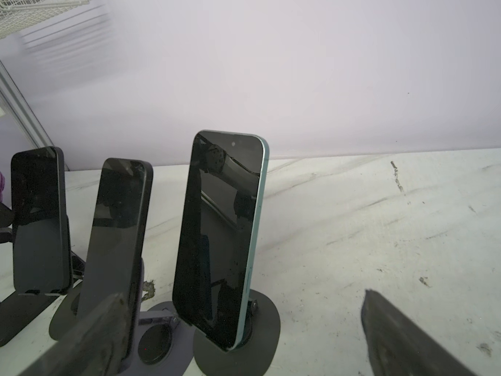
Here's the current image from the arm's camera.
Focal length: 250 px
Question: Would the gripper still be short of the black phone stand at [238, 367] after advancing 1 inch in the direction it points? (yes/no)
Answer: yes

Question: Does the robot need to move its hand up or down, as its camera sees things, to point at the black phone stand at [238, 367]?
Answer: down

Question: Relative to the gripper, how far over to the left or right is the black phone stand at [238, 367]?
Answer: left by 0.1 inches

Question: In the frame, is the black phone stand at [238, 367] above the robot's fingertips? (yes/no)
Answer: no

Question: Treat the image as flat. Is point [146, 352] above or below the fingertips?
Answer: below

